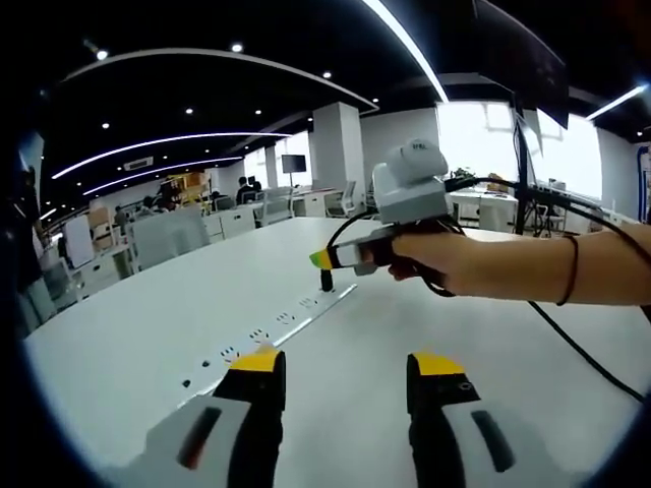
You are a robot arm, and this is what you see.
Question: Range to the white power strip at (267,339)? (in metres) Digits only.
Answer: 0.22

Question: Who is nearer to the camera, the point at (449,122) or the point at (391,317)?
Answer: point at (391,317)

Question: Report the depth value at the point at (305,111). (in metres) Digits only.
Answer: 4.12

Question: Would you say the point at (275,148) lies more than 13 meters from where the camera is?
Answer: nope

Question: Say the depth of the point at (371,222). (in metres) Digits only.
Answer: 0.77

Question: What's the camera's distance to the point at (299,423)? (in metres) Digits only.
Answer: 0.12

